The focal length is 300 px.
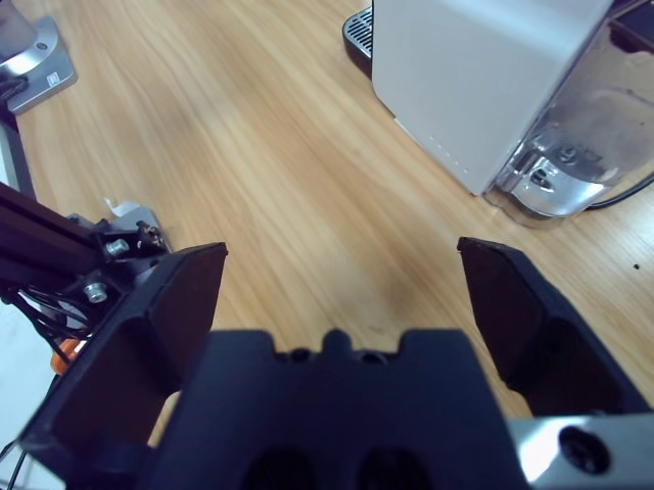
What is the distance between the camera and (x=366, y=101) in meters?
0.346

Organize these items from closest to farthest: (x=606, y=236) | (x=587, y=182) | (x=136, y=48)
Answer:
(x=587, y=182)
(x=606, y=236)
(x=136, y=48)

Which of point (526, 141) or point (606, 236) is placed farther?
point (606, 236)

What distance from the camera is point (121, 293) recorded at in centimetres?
26.1

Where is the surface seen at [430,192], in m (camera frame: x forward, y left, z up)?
(0.301, -0.094, 0.067)

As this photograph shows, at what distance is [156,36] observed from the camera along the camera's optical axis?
418 mm

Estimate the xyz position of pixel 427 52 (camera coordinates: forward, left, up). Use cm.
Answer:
(24.1, -7.4, 16.6)

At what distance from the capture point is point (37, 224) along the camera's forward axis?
0.201 metres

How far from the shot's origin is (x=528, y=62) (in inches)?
6.98

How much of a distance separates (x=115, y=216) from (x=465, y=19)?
1.178 feet

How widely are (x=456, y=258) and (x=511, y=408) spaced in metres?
0.124

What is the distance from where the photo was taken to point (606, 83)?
15.6 cm

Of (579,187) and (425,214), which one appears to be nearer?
(579,187)

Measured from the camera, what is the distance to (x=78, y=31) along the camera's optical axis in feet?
1.450

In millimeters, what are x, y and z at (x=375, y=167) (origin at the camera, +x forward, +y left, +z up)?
(315, -42, 95)

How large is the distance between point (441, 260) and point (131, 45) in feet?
1.662

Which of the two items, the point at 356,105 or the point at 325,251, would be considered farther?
the point at 356,105

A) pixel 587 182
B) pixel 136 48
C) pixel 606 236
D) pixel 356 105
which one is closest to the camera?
pixel 587 182

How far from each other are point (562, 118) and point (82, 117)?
19.95 inches

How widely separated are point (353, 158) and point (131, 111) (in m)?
0.285

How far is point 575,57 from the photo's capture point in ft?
0.517

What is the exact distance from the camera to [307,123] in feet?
1.123

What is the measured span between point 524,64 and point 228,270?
273mm
